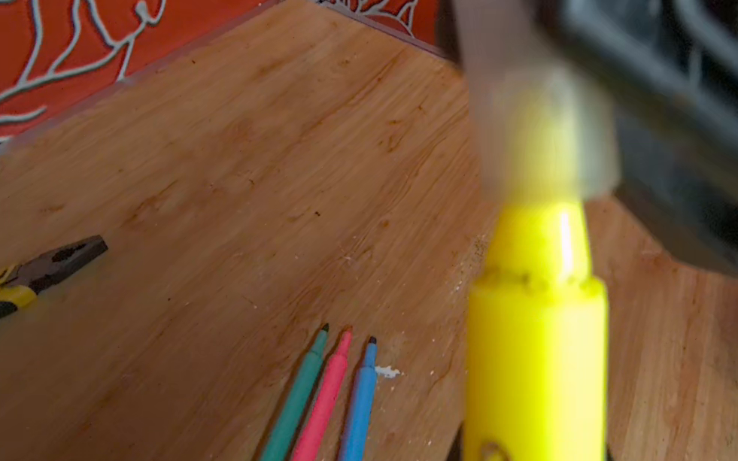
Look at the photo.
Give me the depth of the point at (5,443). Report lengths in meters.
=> 0.42 m
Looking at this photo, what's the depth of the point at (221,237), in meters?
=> 0.51 m
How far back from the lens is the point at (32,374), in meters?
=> 0.45 m
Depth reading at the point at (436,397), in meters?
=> 0.41 m
